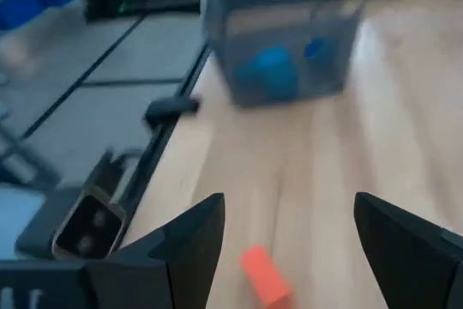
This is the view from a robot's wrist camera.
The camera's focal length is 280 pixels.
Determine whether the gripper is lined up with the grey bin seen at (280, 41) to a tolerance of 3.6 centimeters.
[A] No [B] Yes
A
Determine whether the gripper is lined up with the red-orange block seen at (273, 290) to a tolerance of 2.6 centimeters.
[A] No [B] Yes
A
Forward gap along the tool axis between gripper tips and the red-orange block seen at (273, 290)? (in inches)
0.6 inches
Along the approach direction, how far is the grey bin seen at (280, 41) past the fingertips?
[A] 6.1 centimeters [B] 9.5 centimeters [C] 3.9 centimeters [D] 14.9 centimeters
D
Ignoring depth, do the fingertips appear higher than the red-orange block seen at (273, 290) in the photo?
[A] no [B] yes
B
